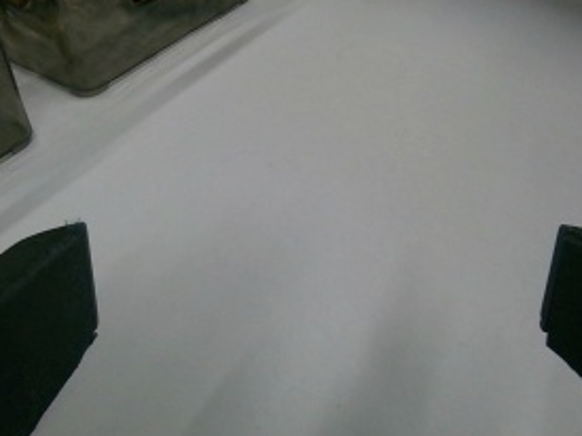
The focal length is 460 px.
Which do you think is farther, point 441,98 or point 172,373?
point 441,98

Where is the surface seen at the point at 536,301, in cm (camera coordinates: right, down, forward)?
(8.7, 3.0, 16.6)

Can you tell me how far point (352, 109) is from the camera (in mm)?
234

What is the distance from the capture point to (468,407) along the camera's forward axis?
0.452 ft

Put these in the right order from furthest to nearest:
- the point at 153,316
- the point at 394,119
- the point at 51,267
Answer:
1. the point at 394,119
2. the point at 153,316
3. the point at 51,267

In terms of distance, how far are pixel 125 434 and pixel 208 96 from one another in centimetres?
16.0

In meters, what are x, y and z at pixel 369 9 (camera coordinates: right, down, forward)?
(0.054, -0.144, 0.314)

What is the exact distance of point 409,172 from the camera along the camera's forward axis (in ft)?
0.68

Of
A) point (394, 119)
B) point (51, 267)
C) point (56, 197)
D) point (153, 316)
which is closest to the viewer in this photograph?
point (51, 267)

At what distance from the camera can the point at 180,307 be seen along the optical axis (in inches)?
5.90

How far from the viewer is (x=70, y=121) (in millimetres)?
206

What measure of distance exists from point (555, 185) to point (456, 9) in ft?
0.58

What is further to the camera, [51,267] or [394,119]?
[394,119]

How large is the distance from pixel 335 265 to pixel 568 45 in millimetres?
254

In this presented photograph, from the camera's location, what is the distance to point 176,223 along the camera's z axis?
0.17 metres

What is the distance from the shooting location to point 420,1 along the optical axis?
33.0cm

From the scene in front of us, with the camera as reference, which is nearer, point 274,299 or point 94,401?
point 94,401

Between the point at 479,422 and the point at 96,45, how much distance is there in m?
0.21

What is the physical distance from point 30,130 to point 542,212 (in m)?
0.22

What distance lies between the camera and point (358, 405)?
0.14 m

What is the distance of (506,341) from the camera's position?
6.06 inches

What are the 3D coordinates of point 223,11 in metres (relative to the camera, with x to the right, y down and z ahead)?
(-0.042, -0.128, 0.281)

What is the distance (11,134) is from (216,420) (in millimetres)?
141
